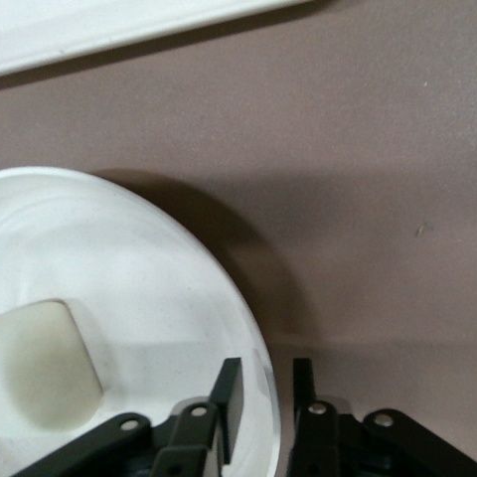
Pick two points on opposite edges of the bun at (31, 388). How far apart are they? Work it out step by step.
True size ≈ 5.7 cm
Endpoints: (5, 313), (47, 433)
Size in the image = √((47 − 5)² + (433 − 313)²) = 127 px
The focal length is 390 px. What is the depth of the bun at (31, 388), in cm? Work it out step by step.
Distance = focal length × true size / size in the image = 390 × 5.7 / 127 = 17.5 cm
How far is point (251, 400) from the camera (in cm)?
17.3
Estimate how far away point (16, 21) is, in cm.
16.0
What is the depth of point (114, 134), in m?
0.17
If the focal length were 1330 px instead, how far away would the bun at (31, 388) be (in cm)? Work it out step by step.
Distance = focal length × true size / size in the image = 1330 × 5.7 / 127 = 59.7 cm
